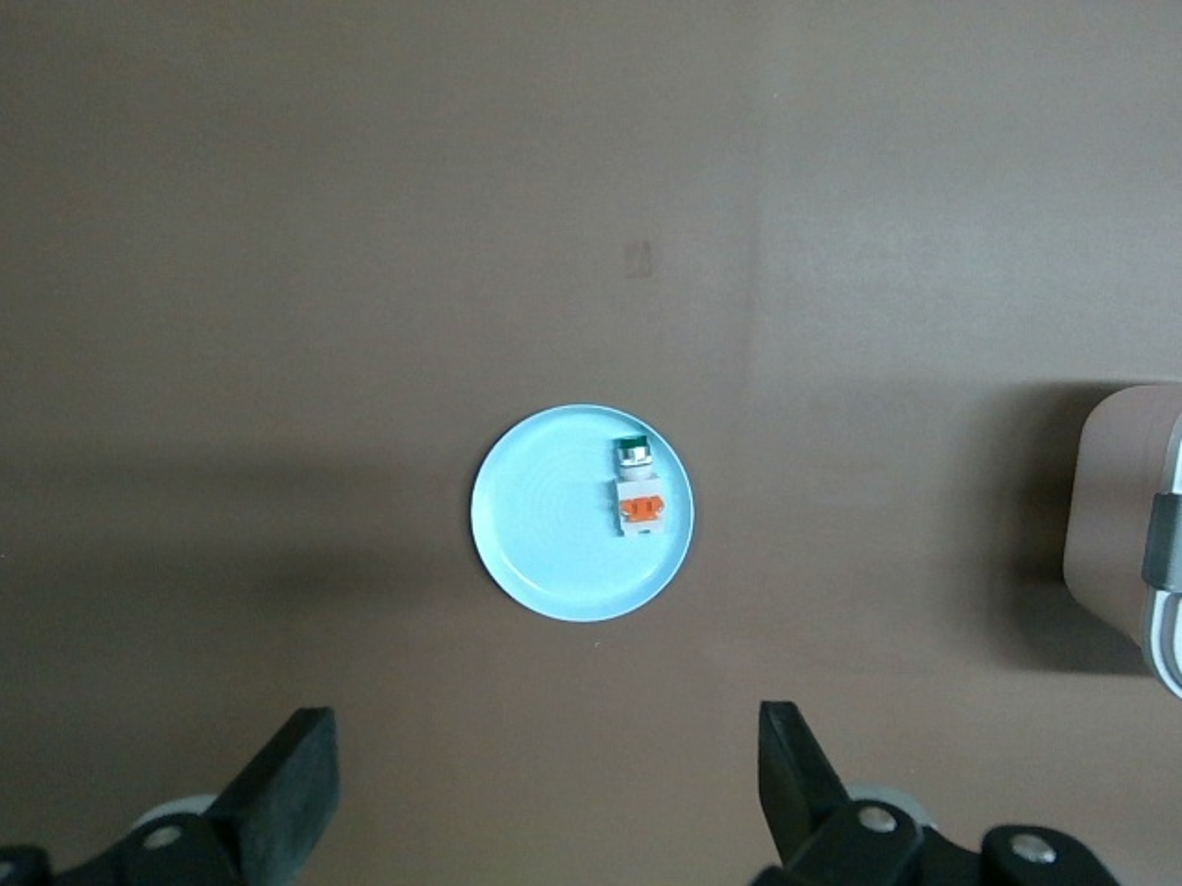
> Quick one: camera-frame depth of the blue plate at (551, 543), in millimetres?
Depth: 614 mm.
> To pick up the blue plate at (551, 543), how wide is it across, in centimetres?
I'd estimate 18.5 cm.
